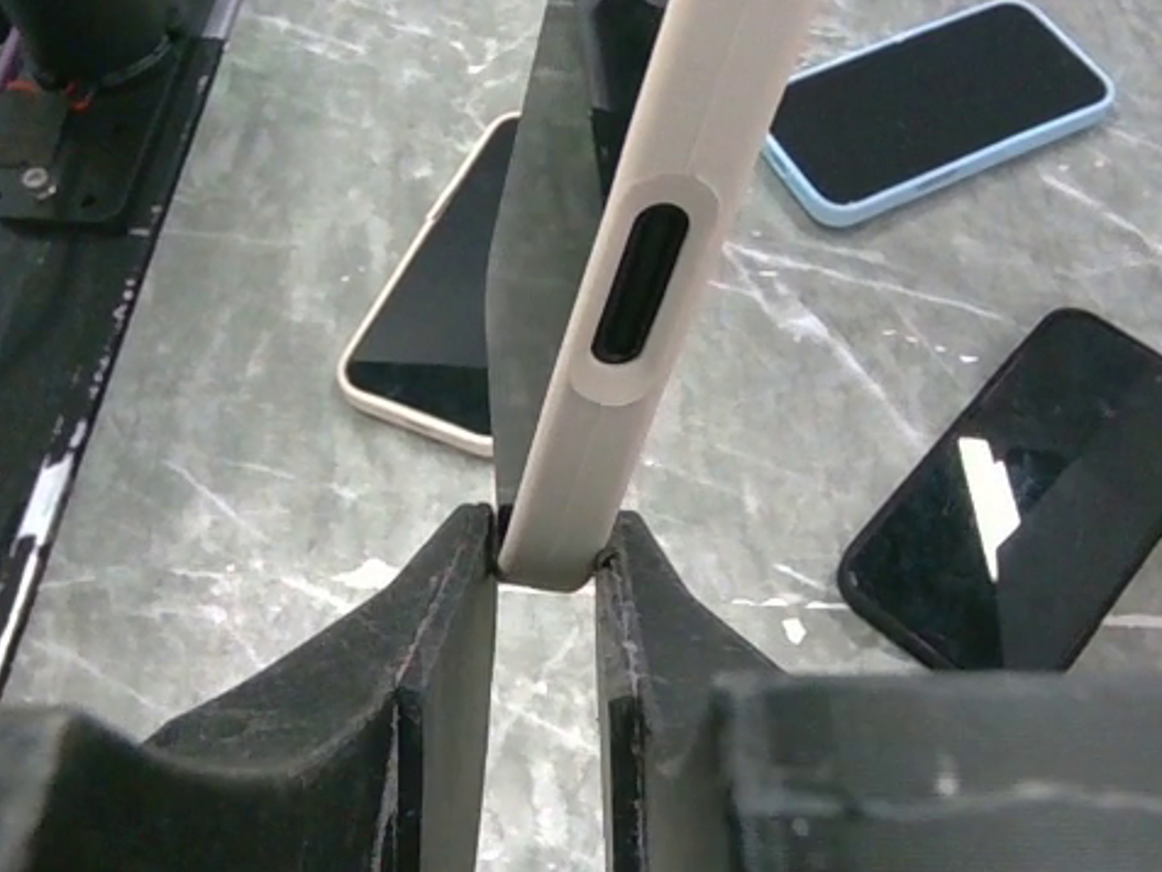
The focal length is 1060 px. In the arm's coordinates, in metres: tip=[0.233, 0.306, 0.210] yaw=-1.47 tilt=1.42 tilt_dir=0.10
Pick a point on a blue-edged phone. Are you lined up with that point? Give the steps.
Blue-edged phone: at (933, 101)
Spot straight below the gripper: (552, 536)
Gap right in the image ≈ 0.147 m
Gap up in the image ≈ 0.282 m
Image right, in the arm's axes = (cos(yaw), sin(yaw)) = (cos(-1.47), sin(-1.47)) = (0.101, -0.995)
Image up, in the arm's axes = (-sin(yaw), cos(yaw)) = (0.995, 0.101)
Move = gap right · image right + gap up · image up = 0.147 · (0.101, -0.995) + 0.282 · (0.995, 0.101) = (0.295, -0.118) m
Target = tip + move = (0.233, 0.306) + (0.295, -0.118) = (0.528, 0.188) m
Length of the move = √(0.295² + (-0.118)²) = 0.318 m
Lined up (within 0.02 m)? 0.318 ≥ 0.02, so no
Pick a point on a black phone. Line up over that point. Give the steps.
Black phone: at (1036, 489)
Spot straight below the gripper: (552, 536)
Gap right in the image ≈ 0.155 m
Gap up in the image ≈ 0.102 m
Image right, in the arm's axes = (cos(yaw), sin(yaw)) = (cos(-1.47), sin(-1.47)) = (0.101, -0.995)
Image up, in the arm's axes = (-sin(yaw), cos(yaw)) = (0.995, 0.101)
Move = gap right · image right + gap up · image up = 0.155 · (0.101, -0.995) + 0.102 · (0.995, 0.101) = (0.117, -0.144) m
Target = tip + move = (0.233, 0.306) + (0.117, -0.144) = (0.350, 0.162) m
Length of the move = √(0.117² + (-0.144)²) = 0.186 m
Lined up before moving (within 0.02 m)? 0.186 ≥ 0.02, so no
